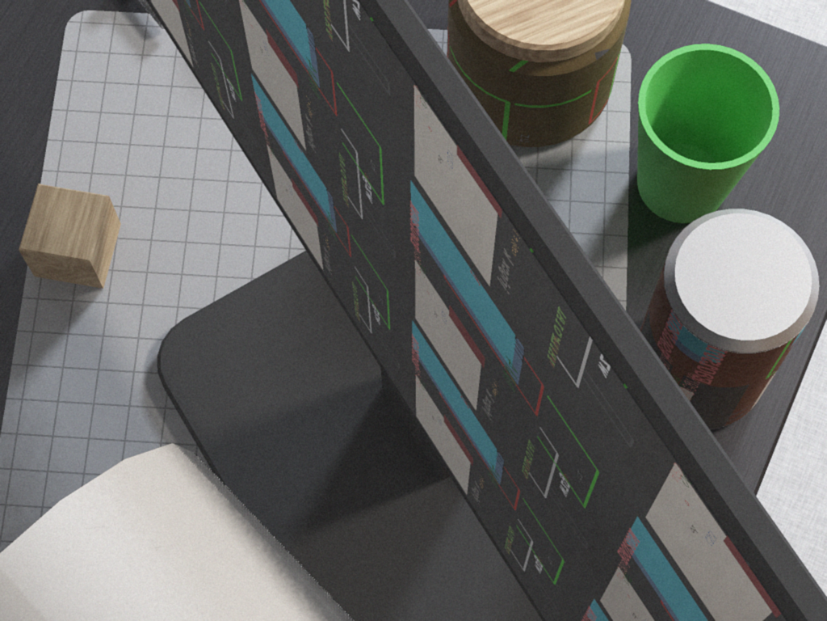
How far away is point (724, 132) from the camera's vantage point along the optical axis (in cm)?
82.6

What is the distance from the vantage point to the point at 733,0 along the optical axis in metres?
1.775

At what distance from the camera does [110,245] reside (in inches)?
32.49

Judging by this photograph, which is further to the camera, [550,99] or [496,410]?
[550,99]

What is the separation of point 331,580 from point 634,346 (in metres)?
0.411

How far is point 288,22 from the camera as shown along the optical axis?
1.681 ft

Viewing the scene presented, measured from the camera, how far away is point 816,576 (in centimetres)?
155.4

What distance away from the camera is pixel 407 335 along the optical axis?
60.7 centimetres

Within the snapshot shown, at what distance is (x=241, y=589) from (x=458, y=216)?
0.377 ft

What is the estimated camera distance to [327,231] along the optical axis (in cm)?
64.7

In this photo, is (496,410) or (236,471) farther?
(236,471)

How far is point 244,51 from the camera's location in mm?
607

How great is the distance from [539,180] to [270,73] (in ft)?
0.950

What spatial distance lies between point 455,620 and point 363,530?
60 millimetres

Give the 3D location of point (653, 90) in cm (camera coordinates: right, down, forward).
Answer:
(11.5, -10.5, 78.9)

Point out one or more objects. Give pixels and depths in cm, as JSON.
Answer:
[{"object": "cup", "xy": [701, 126], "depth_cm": 83.4}, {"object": "can", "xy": [730, 309], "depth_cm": 69.3}]

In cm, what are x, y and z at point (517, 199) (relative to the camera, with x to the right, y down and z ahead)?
(2.5, -2.7, 39.4)

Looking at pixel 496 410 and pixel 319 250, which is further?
pixel 319 250
